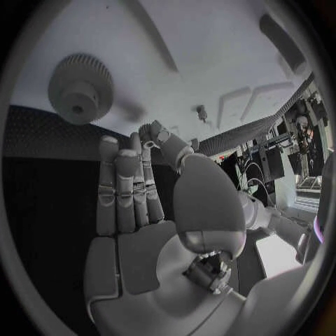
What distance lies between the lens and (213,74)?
7.3 cm

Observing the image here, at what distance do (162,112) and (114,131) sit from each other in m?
0.077

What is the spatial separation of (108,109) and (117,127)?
0.051m

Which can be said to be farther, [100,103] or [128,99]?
[128,99]

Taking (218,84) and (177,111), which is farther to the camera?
(177,111)

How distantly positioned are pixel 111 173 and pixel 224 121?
21.3cm

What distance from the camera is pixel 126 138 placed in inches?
6.47

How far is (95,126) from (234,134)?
411 mm

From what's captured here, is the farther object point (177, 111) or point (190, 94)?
point (177, 111)

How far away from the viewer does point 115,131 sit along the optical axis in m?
0.132

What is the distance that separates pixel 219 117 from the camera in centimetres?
16.0

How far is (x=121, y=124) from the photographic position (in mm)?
122

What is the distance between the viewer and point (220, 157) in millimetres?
1359

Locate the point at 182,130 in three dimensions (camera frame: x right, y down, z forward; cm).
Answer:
(3.5, -6.2, 18.9)

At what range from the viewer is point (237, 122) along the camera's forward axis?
0.190 metres

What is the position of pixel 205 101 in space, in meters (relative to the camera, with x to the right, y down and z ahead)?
(0.058, -0.076, 0.116)

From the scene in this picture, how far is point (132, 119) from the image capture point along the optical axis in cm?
12.1

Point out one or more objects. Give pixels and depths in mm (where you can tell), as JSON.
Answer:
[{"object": "grey gear", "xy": [80, 90]}, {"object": "small peg", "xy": [201, 111], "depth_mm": 123}]
